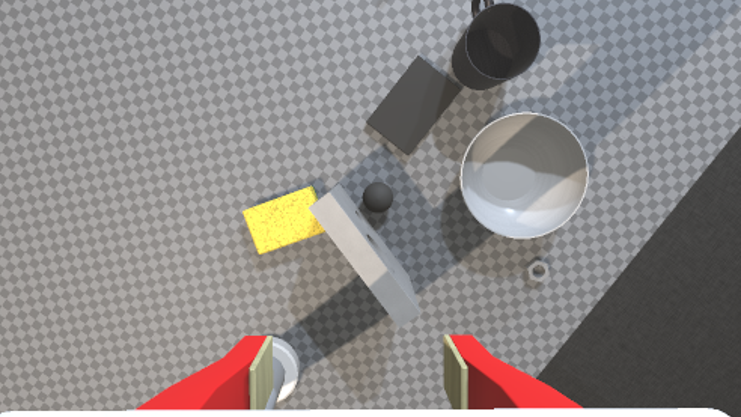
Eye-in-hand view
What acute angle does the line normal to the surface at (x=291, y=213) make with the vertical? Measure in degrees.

0 degrees

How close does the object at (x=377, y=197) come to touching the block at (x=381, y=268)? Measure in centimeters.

1.1 cm

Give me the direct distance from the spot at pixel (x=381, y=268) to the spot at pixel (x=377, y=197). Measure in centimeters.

11.9 cm

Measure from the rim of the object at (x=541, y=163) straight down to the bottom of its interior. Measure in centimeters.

5.8 cm

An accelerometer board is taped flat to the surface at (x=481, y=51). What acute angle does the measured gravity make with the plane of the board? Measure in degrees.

90 degrees

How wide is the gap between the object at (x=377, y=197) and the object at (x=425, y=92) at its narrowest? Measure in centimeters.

4.7 cm

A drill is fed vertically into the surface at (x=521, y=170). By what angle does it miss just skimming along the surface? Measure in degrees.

90 degrees

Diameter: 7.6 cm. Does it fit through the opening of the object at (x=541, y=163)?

yes

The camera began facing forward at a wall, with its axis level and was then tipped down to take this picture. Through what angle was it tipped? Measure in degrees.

83 degrees

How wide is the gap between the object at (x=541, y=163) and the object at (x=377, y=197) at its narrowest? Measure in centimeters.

8.4 cm

